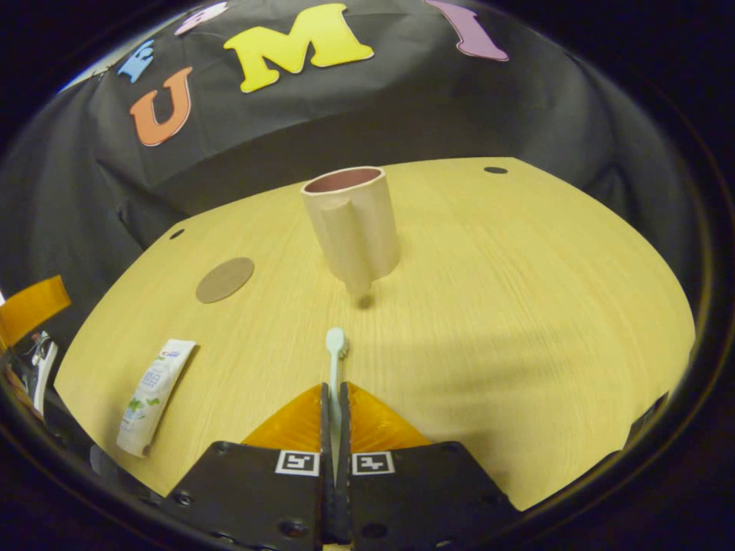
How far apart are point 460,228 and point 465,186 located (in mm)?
163

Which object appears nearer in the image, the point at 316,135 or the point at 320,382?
the point at 320,382

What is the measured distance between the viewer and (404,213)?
0.328 meters

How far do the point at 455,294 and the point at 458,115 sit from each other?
53.4 cm

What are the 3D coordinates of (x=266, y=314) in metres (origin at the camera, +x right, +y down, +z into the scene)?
(-0.094, 0.041, 0.215)

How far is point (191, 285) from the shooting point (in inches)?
11.43

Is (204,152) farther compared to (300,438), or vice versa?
(204,152)

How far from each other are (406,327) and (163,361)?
9.11 inches

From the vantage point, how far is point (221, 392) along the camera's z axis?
0.150 m

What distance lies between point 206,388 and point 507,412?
225mm

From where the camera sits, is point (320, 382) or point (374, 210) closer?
point (320, 382)

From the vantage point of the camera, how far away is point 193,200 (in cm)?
55.9

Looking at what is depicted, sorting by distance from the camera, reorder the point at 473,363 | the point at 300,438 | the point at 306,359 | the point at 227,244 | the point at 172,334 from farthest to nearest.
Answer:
the point at 227,244 > the point at 172,334 > the point at 306,359 > the point at 473,363 > the point at 300,438

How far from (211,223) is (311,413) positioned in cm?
58.0

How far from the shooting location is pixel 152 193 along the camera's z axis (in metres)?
0.483

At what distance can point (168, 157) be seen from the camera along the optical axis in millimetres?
445

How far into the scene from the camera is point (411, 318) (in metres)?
0.183

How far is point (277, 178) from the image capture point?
1.897ft

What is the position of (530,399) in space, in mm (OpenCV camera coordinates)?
(105, 85, 108)

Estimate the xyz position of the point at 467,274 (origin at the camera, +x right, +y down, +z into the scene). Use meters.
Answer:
(0.090, -0.002, 0.209)

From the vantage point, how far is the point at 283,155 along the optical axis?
53.1 centimetres

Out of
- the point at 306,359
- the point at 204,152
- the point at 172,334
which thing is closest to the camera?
the point at 306,359

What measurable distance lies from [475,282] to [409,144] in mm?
482
